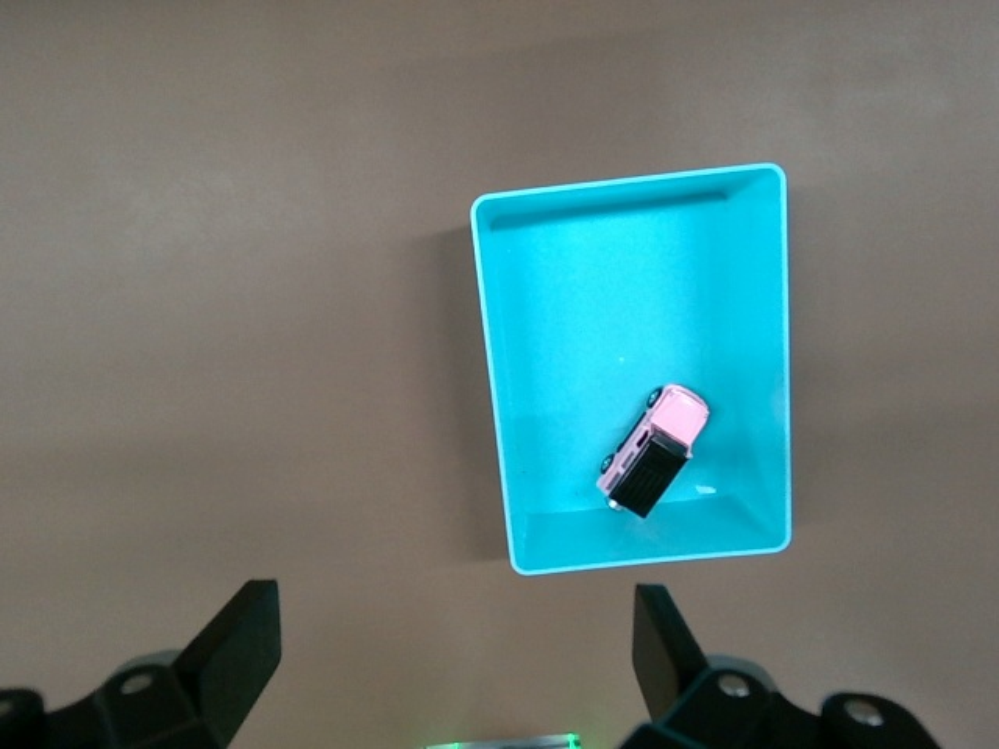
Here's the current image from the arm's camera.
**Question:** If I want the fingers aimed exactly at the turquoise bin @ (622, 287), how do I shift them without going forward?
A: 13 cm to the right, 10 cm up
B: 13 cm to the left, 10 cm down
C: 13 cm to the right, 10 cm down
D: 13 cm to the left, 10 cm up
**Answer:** A

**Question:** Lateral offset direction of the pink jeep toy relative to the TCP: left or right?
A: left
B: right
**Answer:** B

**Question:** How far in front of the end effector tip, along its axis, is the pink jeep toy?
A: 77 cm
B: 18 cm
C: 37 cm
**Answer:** C

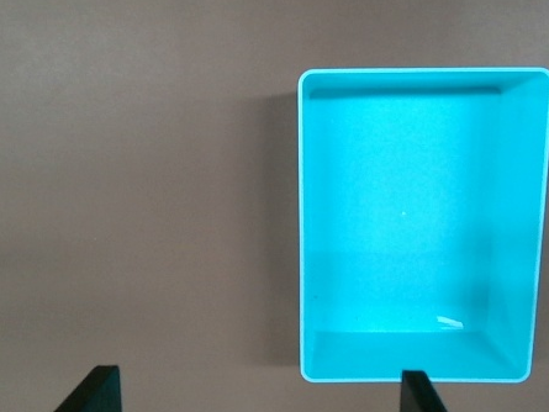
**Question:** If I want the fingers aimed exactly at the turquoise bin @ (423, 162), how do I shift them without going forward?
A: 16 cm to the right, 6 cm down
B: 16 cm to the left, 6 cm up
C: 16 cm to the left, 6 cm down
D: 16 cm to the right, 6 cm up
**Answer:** D

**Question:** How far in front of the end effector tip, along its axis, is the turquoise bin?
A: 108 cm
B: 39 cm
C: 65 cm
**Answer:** B

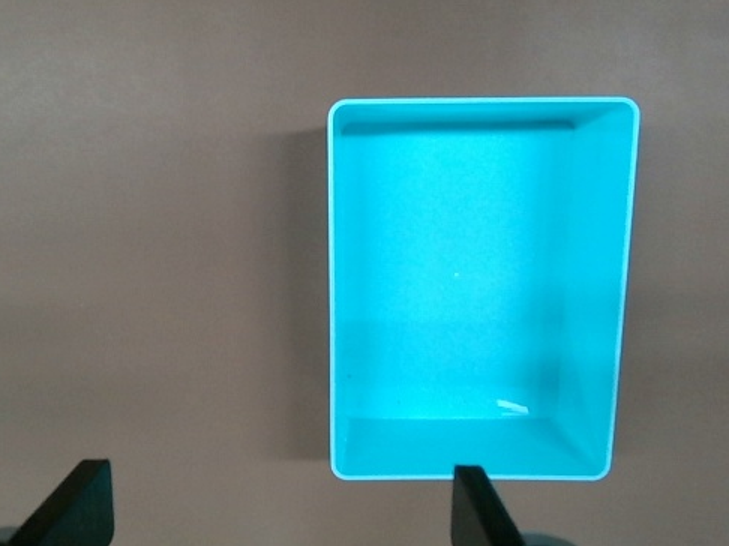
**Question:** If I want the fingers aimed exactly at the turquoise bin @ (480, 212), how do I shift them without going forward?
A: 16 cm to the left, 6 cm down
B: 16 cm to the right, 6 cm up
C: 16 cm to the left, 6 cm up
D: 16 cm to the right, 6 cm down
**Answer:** B

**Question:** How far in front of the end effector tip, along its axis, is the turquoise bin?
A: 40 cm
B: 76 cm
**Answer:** A

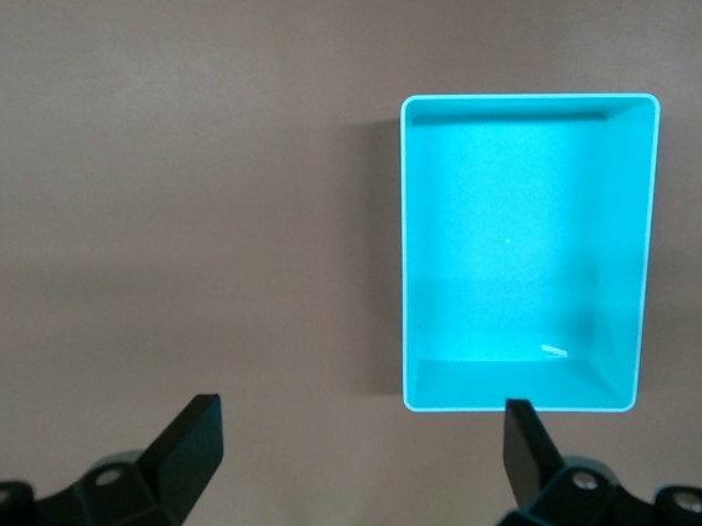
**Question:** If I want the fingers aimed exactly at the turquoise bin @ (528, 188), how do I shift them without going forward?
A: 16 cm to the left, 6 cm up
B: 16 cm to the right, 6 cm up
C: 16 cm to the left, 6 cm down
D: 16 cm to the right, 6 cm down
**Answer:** B

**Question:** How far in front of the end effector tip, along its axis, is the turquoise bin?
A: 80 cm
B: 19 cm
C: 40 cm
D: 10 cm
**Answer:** C

